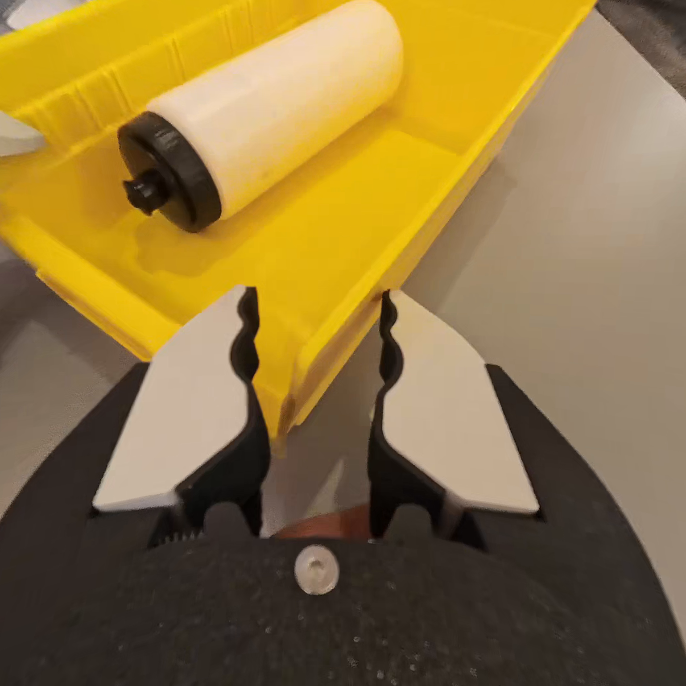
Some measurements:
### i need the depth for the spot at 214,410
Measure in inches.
approximately 3.0 inches

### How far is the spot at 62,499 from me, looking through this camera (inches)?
approximately 2.3 inches

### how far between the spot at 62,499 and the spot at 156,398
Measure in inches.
approximately 1.0 inches

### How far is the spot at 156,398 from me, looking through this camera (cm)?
approximately 7.8 centimetres

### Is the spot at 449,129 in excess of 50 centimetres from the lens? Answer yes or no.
no

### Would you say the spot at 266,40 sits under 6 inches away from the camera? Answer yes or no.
no

